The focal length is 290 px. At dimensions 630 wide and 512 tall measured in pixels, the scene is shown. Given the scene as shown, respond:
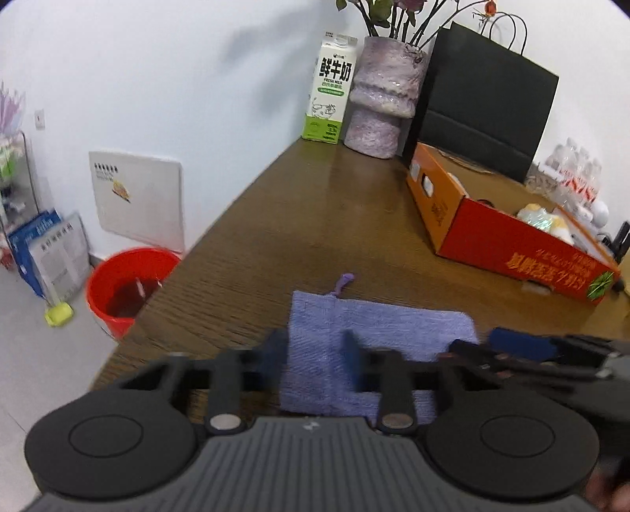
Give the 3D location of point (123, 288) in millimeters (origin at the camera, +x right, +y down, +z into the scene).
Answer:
(-670, 86, 885)

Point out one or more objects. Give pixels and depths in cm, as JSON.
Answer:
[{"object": "black paper bag", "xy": [484, 102], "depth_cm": 42.8}, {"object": "red bucket", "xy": [126, 282], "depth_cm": 88.8}, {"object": "milk carton", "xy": [331, 87], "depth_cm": 49.1}, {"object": "purple cloth pouch", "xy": [393, 335], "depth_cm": 18.5}, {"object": "purple vase", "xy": [378, 98], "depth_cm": 46.3}]

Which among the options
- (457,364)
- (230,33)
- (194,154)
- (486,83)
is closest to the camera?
(457,364)

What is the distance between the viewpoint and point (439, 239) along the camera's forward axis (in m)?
0.287

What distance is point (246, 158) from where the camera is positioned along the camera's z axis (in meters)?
0.713

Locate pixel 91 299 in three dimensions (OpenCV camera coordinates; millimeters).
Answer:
(-651, 104, 681)

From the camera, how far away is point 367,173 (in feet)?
1.484

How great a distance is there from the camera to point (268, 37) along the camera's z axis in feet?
1.713

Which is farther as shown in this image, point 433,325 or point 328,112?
point 328,112

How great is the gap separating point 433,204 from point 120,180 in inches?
37.33

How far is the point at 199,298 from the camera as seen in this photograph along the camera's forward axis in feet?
0.619

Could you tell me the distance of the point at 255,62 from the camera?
1.844 feet

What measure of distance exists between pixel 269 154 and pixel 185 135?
0.251 metres

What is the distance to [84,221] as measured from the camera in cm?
96.3

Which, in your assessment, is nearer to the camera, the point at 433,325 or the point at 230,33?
the point at 433,325

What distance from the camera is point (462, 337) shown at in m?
0.192

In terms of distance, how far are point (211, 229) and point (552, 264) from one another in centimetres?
37.8

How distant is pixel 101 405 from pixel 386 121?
0.575m
